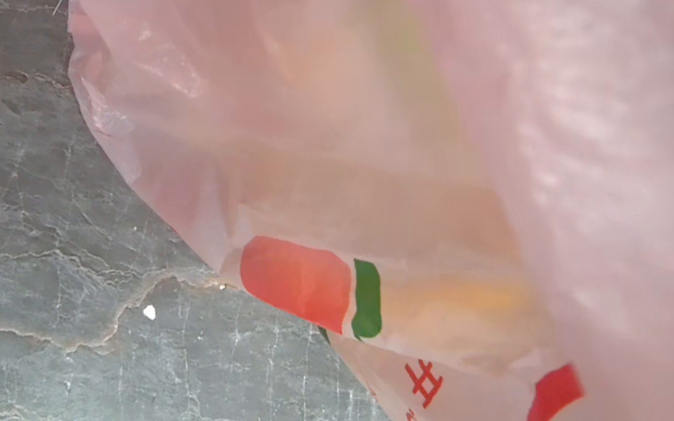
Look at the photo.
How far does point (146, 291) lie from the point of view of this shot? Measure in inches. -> roughly 9.4 in
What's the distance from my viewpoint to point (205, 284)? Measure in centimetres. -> roughly 25.4 cm
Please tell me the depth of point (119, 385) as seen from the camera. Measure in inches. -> roughly 9.1 in
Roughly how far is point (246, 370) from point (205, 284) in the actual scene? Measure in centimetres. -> roughly 4.5 cm
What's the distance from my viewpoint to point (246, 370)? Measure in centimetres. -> roughly 26.1 cm
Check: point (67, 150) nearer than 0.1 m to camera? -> no
